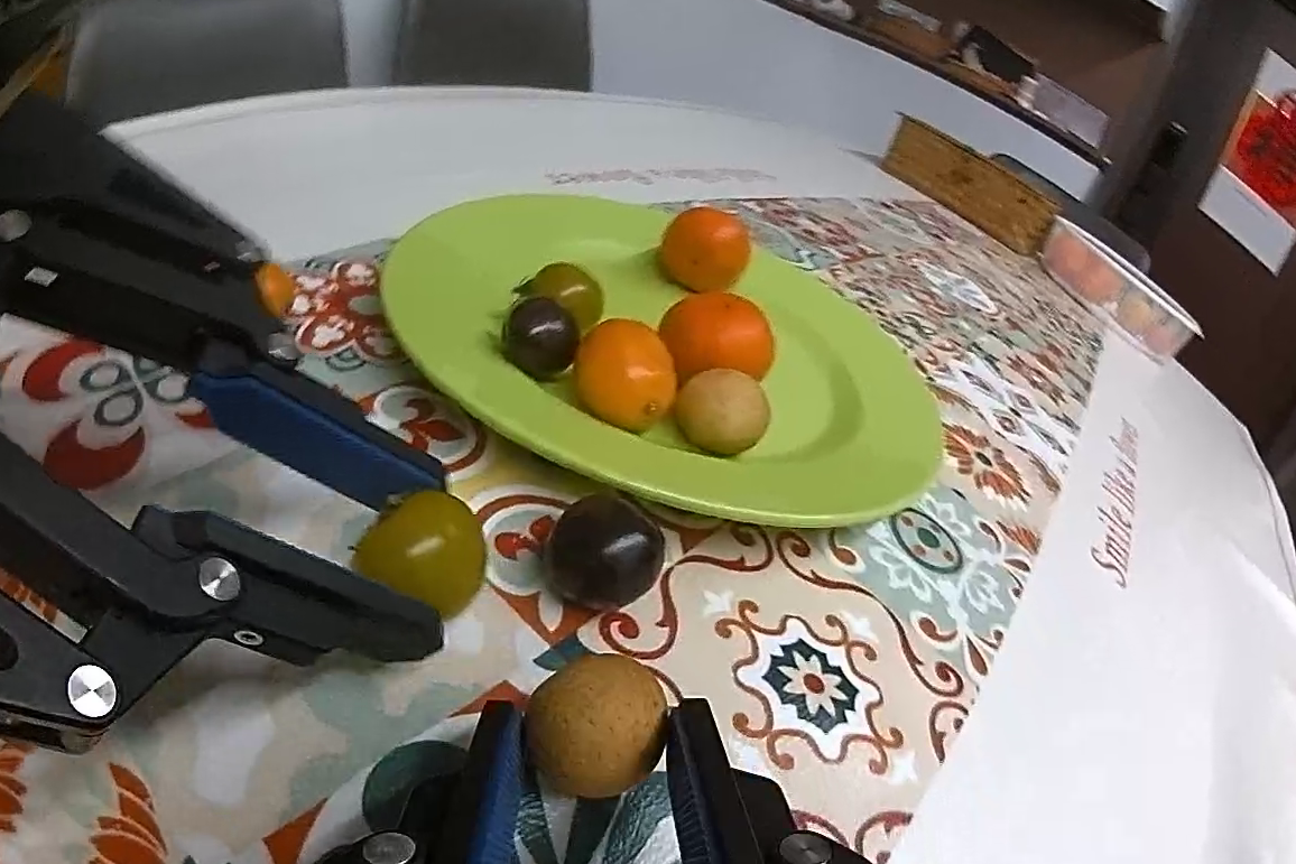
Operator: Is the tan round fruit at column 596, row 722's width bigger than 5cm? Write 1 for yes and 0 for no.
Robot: 0
